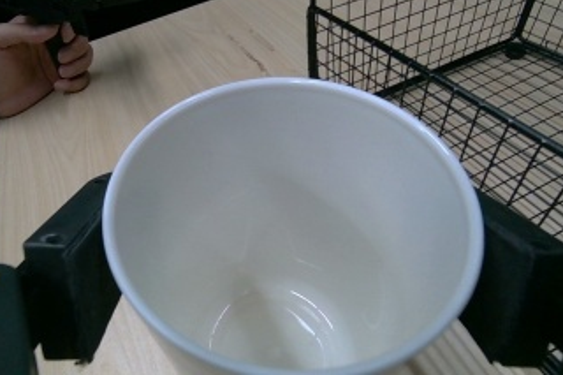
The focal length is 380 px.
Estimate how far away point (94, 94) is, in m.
0.394
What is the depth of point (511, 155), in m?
0.250
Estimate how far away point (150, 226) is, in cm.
8.2
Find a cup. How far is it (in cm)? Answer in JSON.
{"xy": [296, 235], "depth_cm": 11.2}
